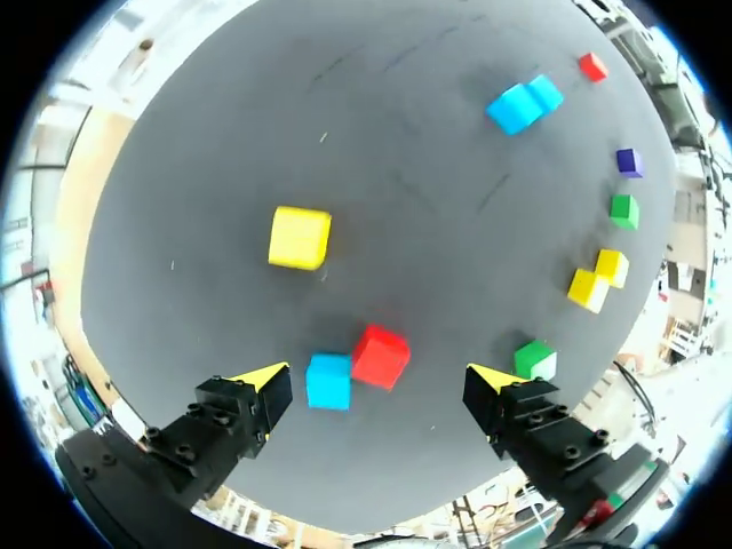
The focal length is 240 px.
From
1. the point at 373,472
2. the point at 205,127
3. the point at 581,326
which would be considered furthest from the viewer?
the point at 373,472

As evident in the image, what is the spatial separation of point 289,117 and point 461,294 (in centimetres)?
18.9

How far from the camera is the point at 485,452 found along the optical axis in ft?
0.721

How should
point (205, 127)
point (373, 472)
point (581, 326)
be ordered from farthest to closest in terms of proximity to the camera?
1. point (373, 472)
2. point (581, 326)
3. point (205, 127)

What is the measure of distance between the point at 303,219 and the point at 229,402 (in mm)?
103

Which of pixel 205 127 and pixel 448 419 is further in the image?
pixel 448 419

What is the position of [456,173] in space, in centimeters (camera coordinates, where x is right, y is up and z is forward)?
(5.9, 7.8, 15.8)

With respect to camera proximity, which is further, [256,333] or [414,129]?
[256,333]

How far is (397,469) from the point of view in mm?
215

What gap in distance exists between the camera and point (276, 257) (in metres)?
0.134

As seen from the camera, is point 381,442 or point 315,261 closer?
point 315,261

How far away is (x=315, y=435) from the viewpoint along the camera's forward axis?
19.7cm

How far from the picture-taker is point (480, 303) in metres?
0.178

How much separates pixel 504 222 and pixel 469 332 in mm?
93

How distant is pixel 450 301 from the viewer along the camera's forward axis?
17.6 centimetres

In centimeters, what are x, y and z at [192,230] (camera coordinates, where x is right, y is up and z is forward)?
(-15.3, 4.1, 15.4)

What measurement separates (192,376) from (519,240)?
1.096 feet

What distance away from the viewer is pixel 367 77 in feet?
0.455

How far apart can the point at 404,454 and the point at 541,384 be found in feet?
0.686

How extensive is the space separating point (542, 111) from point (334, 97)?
0.164 metres

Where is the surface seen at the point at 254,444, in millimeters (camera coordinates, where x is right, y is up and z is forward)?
(-43, -57, 61)

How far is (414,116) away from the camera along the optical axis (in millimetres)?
148

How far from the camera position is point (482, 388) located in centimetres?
8.3
